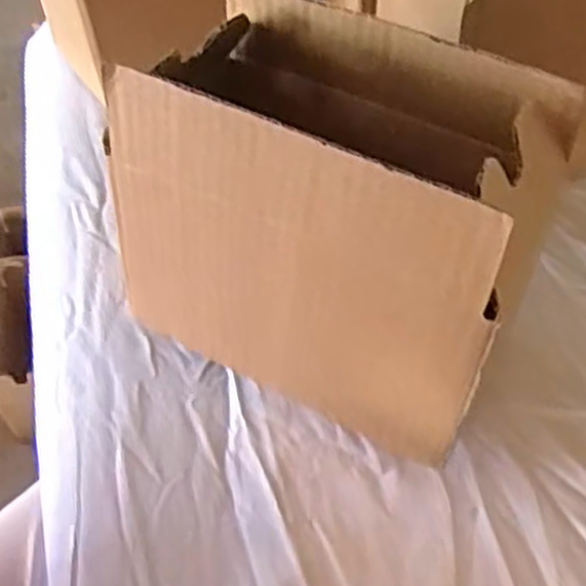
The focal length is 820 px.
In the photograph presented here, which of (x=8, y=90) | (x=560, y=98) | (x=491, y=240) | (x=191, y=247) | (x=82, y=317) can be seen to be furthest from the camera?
(x=8, y=90)

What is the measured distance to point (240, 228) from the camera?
337 millimetres

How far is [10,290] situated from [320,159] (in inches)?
33.96

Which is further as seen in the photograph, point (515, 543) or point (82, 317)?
point (82, 317)

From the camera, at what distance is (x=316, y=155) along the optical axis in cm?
28.3

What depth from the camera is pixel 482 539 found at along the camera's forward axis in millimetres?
374

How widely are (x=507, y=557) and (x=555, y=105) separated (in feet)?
0.639

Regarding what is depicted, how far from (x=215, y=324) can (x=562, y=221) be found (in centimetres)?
22.2

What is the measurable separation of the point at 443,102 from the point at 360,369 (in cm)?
12.3

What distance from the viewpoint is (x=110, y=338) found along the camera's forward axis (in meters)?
0.446

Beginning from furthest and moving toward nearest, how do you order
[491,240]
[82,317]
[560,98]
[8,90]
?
1. [8,90]
2. [82,317]
3. [560,98]
4. [491,240]

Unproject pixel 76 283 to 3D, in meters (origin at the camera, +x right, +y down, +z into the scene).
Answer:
(-0.128, -0.006, 0.478)

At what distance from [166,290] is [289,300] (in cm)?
7.7

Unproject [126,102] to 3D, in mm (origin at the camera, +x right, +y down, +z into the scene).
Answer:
(-67, -76, 319)

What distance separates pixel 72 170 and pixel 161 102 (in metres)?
0.232

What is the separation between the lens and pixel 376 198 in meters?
0.284

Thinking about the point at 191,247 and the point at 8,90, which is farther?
the point at 8,90

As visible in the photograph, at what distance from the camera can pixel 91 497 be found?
1.339 ft

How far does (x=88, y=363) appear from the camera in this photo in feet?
1.441

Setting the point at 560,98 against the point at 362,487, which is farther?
the point at 362,487

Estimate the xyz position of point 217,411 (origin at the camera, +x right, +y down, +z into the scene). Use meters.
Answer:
(-0.039, 0.059, 0.422)

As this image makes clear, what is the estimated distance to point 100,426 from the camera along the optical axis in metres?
0.422

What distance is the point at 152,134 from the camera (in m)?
0.325
